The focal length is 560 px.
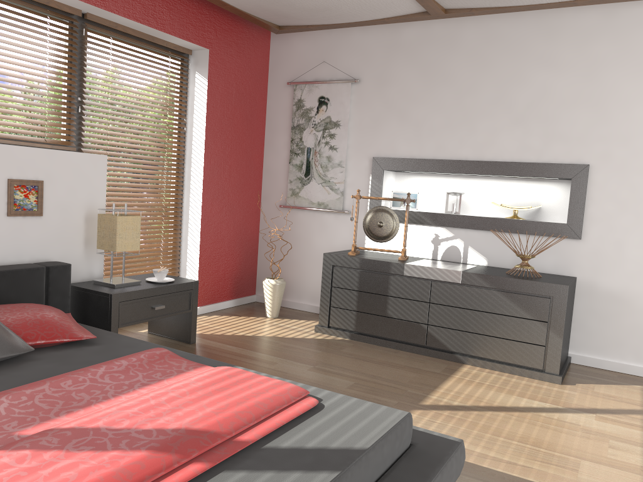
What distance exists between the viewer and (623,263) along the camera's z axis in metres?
3.69

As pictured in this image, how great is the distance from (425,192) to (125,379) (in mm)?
3144

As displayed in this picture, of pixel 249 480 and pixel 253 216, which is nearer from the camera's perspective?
pixel 249 480

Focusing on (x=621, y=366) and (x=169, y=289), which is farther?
(x=621, y=366)

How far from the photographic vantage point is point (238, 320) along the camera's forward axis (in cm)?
443

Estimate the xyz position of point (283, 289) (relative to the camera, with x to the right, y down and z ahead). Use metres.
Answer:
(-0.31, 0.40, 4.56)

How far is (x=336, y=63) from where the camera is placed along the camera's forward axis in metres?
4.68

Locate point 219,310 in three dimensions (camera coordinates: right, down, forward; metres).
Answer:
(-0.87, 0.59, 4.73)

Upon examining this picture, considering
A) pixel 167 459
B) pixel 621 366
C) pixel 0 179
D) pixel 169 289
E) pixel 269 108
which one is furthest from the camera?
pixel 269 108

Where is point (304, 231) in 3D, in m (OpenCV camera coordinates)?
(-0.15, -0.09, 4.91)

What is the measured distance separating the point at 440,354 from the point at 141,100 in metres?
2.81

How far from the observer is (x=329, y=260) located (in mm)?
4153

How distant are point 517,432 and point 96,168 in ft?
9.17

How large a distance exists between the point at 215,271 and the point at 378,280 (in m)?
1.47

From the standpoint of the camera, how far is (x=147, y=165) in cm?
422

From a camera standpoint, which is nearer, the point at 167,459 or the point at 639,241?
the point at 167,459

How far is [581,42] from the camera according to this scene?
12.3ft

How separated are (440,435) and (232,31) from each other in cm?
364

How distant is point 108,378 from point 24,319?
2.21 feet

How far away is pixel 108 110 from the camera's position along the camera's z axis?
3.87 meters

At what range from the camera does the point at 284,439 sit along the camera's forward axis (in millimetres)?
1708

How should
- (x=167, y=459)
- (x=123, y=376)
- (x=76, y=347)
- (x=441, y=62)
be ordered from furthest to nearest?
(x=441, y=62)
(x=76, y=347)
(x=123, y=376)
(x=167, y=459)

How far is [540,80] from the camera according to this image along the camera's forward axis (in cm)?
389
